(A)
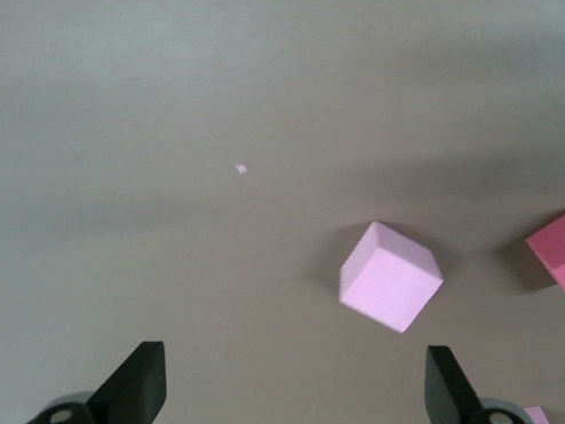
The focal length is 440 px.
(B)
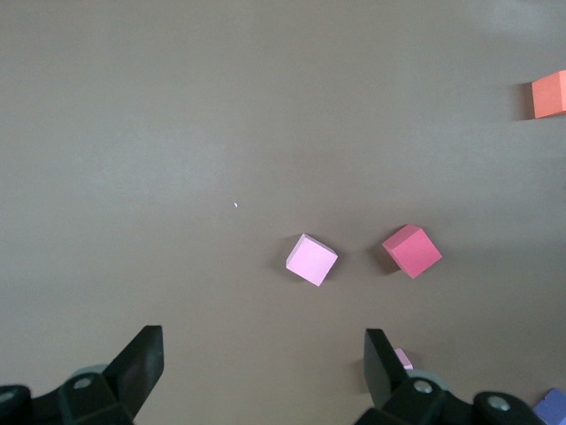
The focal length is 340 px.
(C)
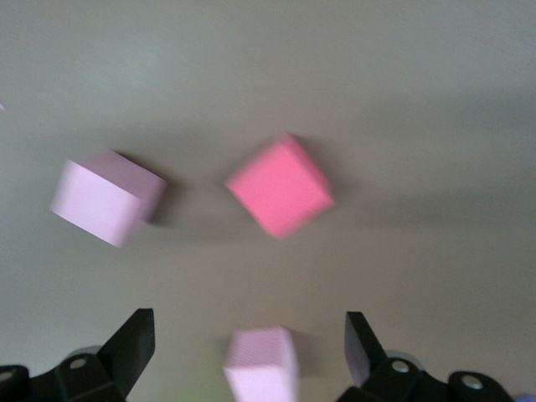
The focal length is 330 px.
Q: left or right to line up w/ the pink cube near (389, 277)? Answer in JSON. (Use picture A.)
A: {"answer": "right"}
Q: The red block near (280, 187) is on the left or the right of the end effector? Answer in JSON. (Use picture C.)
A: {"answer": "right"}
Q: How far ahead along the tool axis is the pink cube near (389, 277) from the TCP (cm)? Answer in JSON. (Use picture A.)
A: {"answer_cm": 19.5}
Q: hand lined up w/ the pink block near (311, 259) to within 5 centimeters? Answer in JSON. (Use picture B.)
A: {"answer": false}
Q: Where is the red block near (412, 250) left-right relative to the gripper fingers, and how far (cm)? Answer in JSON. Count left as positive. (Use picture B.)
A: {"left_cm": -21.5}
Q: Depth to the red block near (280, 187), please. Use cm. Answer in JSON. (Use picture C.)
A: {"answer_cm": 26.8}
